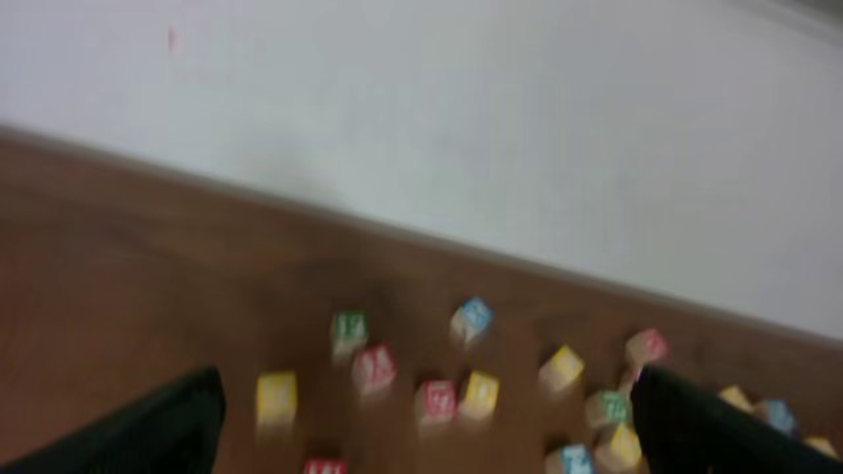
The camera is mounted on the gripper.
Prompt: For a 0.05 m opening, is the block at (481, 389) narrow enough? (yes/no)
Response: yes

Prompt: For a 0.02 m opening, is the wooden cube at (560, 373) narrow enough? (yes/no)
Response: no

Prompt: How far does the block at (481, 389) lie from the point of view of this shot (meters)?
Response: about 0.41 m

Prompt: How long is the wooden cube at (560, 373) in reality (meters)?
Response: about 0.05 m

Prompt: what length is the block at (481, 389)
Answer in meters.
Response: about 0.04 m

Prompt: how far is it the wooden cube at (560, 373) to the block at (481, 389)
Answer in meters.
Response: about 0.10 m

